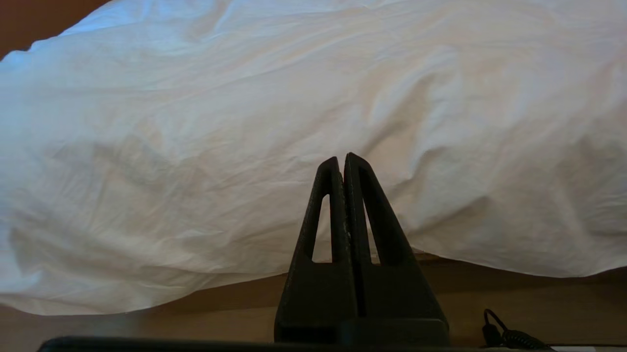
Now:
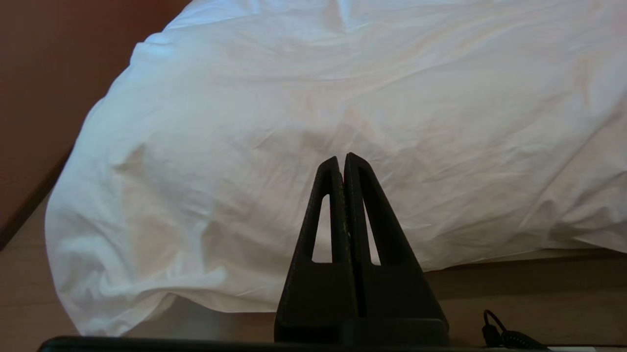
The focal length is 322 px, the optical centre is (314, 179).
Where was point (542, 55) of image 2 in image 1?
[345, 66]
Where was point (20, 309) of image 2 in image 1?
out of view
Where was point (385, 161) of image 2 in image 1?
[170, 171]
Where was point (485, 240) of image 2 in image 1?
[288, 246]
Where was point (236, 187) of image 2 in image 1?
[32, 195]
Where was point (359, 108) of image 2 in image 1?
[154, 119]
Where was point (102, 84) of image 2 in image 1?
hidden
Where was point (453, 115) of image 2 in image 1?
[238, 125]
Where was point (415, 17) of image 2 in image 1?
[271, 26]
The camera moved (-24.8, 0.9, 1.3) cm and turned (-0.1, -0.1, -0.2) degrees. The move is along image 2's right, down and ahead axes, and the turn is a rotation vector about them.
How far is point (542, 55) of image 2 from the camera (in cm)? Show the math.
Same point in image 1: (345, 66)
Lens distortion: small
With the camera's turn undone = (345, 66) rotated by (0.1, 0.1, 0.2) degrees = (346, 65)
Shift in x = 346 - 542 = -196 px
Pixels from centre = 346 - 314 = 32 px
Depth = (focal length * move right - pixels from centre * move ahead) / shift = (322 * (-24.8) - 32 * 1.3) / (-196) = (-7985.6 - 41.6) / (-196) = -8027.2 / (-196) = 41.0 cm
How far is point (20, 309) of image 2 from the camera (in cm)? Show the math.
Same point in image 1: out of view, so can't triangulate
Estimated depth: about 85.9 cm
